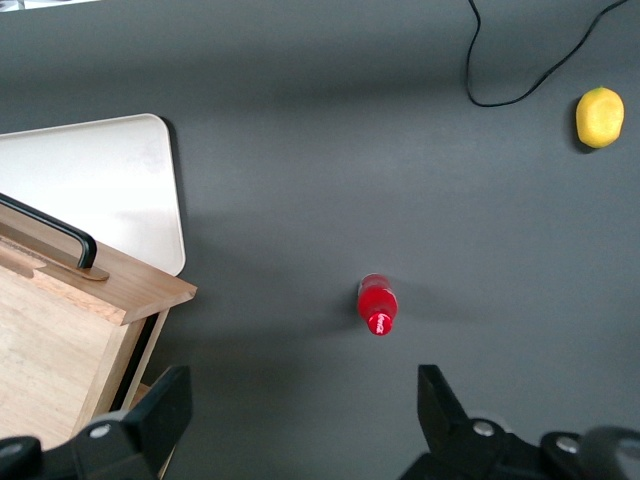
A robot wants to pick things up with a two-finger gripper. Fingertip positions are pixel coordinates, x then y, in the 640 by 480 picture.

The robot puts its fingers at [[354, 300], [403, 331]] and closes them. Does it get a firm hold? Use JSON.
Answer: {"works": true}

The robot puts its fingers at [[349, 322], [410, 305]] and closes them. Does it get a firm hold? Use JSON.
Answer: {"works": true}

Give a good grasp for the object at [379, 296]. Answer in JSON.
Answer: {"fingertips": [[356, 315], [402, 307]]}

